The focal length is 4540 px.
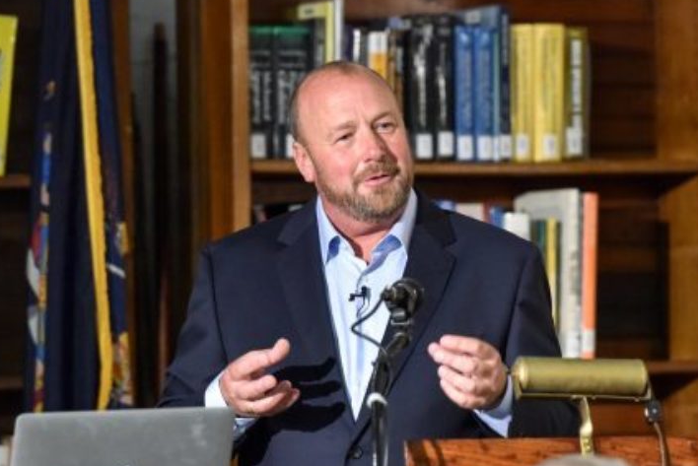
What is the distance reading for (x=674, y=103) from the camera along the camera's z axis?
34.6 ft

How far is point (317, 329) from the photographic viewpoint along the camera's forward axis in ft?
25.5

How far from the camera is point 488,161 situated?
10172 millimetres

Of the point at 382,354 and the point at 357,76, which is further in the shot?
the point at 357,76

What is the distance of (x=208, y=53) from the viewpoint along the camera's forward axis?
9878 mm

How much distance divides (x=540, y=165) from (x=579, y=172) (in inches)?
4.0

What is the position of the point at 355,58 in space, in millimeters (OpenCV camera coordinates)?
(14, -388, 10095)

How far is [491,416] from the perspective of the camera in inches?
285

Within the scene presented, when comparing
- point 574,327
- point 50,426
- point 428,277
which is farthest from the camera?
point 574,327

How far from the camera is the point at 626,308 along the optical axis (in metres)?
10.8

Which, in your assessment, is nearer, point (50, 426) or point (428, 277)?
point (50, 426)

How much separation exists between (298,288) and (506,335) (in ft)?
1.30

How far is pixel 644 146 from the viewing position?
10803 mm

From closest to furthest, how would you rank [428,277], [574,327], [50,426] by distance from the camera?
1. [50,426]
2. [428,277]
3. [574,327]

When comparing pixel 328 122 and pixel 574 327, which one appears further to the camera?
pixel 574 327

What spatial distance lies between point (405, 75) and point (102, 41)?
0.92m

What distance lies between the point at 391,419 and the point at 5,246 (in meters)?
3.07

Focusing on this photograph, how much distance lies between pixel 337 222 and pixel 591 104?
2819mm

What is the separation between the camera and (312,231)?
806 centimetres

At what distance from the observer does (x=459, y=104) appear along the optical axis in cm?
1018

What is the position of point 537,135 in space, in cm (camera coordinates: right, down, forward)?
(42, -22, 1022)

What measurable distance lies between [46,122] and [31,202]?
18 cm

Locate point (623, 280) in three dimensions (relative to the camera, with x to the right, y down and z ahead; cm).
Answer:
(65, 11, 1079)
